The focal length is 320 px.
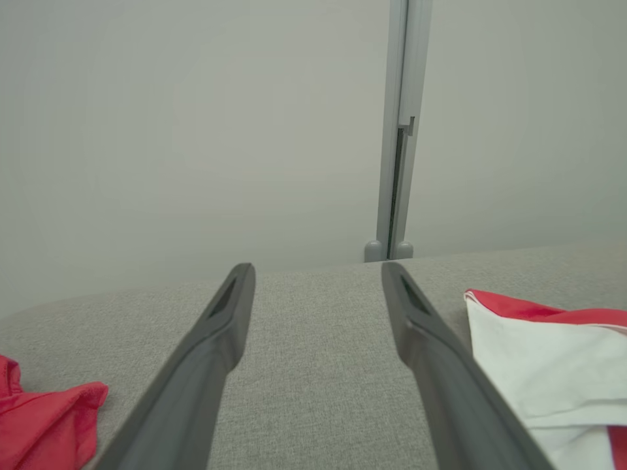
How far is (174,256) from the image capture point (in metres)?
0.710

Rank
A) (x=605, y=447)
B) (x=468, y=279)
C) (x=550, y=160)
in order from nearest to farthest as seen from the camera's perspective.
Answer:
(x=605, y=447) → (x=468, y=279) → (x=550, y=160)

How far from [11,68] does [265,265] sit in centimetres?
55.8

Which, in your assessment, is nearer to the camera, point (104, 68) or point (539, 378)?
point (539, 378)

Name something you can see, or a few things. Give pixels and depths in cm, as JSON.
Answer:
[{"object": "vertical post", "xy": [392, 131], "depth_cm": 63.3}, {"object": "white sleeve", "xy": [573, 371], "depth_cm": 17.7}]

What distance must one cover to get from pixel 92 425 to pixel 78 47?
0.587m

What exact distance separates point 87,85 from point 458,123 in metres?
0.671

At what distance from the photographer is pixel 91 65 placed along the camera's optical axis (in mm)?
543

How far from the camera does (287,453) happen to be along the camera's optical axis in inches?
7.43

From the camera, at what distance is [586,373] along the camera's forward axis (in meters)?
0.172

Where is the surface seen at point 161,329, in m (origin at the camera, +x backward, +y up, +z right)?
(-0.308, -0.091, -0.145)

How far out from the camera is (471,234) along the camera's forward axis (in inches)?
28.89

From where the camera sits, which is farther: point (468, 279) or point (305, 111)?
point (305, 111)

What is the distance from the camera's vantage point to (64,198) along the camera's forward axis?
63.3cm

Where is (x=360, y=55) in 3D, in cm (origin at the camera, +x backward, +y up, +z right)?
(-57.0, 31.5, 8.3)

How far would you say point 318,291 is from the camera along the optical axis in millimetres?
354

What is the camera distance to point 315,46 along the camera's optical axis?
55.9 cm

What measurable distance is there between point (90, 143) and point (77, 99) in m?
0.075
